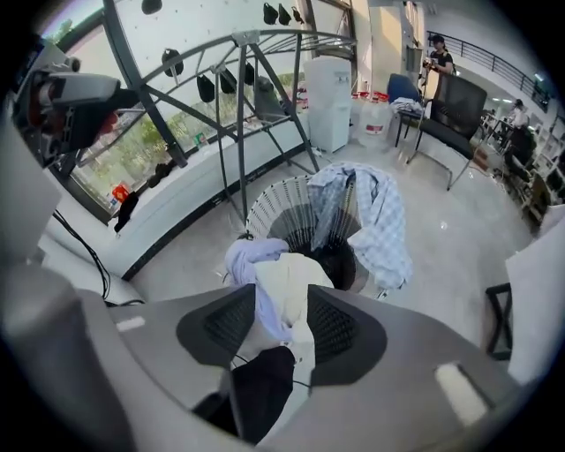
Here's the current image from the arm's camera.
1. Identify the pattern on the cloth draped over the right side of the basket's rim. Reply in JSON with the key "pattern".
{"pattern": "checkered"}
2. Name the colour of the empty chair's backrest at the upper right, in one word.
Black
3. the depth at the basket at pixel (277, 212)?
Around 53.7cm.
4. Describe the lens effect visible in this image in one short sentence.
The image has strong fisheye distortion with dark, rounded corners.
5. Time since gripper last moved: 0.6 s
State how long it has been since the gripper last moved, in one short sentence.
The gripper last moved 0.6 s ago.
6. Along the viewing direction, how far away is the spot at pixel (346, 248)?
Somewhere near 56.8cm.
